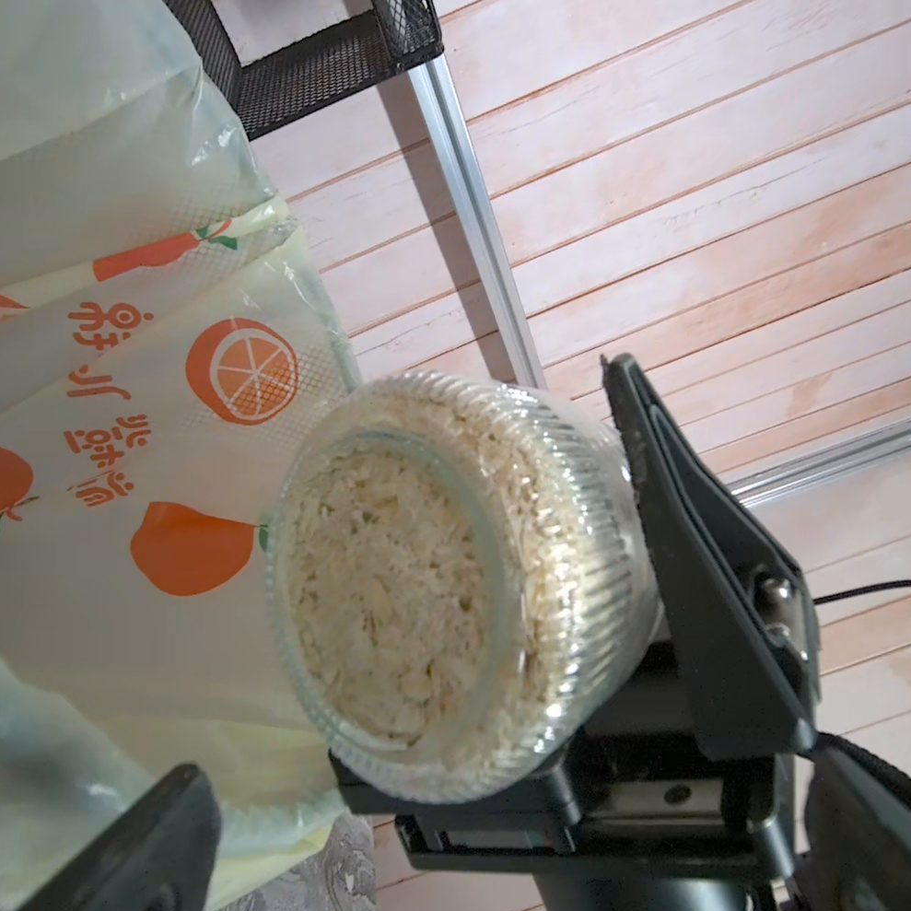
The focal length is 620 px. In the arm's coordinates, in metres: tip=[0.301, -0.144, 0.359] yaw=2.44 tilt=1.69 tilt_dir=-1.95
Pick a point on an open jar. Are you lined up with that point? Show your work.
Open jar: pixel (457, 575)
Going straight down, the gripper lands at: (514, 783)
Error right in the image ≈ -0.030 m
Error up in the image ≈ 0.007 m
Image right, in the arm's axes = (cos(yaw), sin(yaw)) = (cos(2.44), sin(2.44)) = (-0.764, 0.645)
Image up, in the arm's axes = (-sin(yaw), cos(yaw)) = (-0.645, -0.764)
Move = error right × image right + error up × image up = -0.030 × (-0.764, 0.645) + 0.007 × (-0.645, -0.764) = (0.018, -0.025) m
New position = tip + move = (0.301, -0.144) + (0.018, -0.025) = (0.319, -0.169) m
Length of the move = √(0.018² + (-0.025)²) = 0.031 m
Lined up (within 0.02 m)? 0.031 ≥ 0.02, so no
